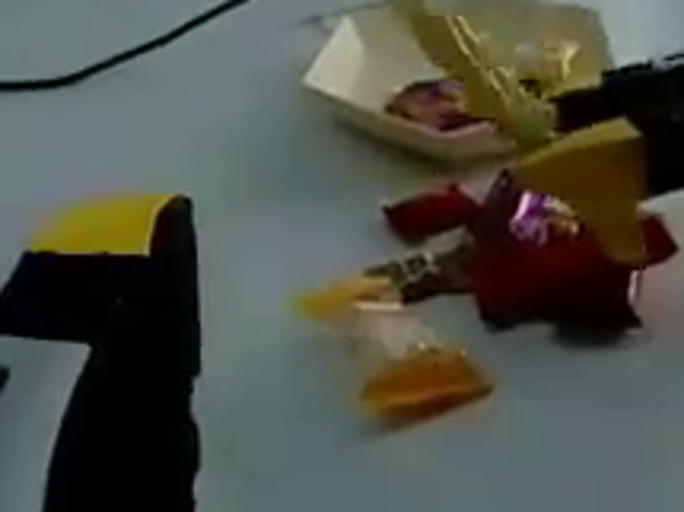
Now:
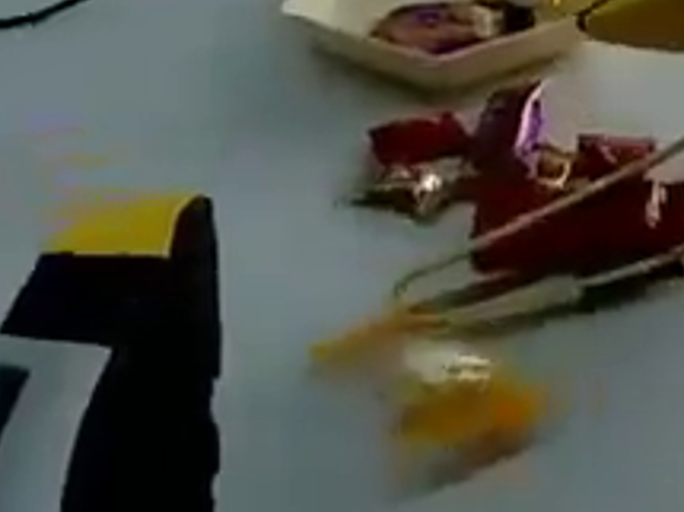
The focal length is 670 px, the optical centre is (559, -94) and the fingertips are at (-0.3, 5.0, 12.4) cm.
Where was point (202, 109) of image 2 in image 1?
[227, 175]
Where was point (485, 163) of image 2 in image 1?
[485, 234]
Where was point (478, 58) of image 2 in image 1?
[482, 137]
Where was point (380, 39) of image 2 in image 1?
[394, 115]
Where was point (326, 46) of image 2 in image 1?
[345, 118]
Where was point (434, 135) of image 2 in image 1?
[444, 207]
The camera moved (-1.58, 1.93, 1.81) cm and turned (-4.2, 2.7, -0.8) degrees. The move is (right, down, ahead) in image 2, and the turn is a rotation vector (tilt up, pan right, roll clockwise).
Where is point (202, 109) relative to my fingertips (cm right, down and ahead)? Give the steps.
Same point in image 1: (227, 175)
Lens distortion: too large to triangulate
Estimated depth ≈ 30.9 cm
Right of the camera ≈ -19.1 cm
Down from the camera ≈ 10.9 cm
From the fingertips = (right, down, depth) - fingertips = (-19.1, 10.9, 30.9) - (-0.3, 5.0, 12.4) = (-18.8, 5.9, 18.5) cm
Between the fingers? no
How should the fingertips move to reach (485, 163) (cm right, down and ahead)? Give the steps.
Same point in image 1: (485, 234)
Lens distortion: too large to triangulate
Estimated depth ≈ 26.7 cm
Right of the camera ≈ -3.1 cm
Down from the camera ≈ 10.9 cm
From the fingertips = (right, down, depth) - fingertips = (-3.1, 10.9, 26.7) - (-0.3, 5.0, 12.4) = (-2.8, 5.9, 14.3) cm
Between the fingers? no
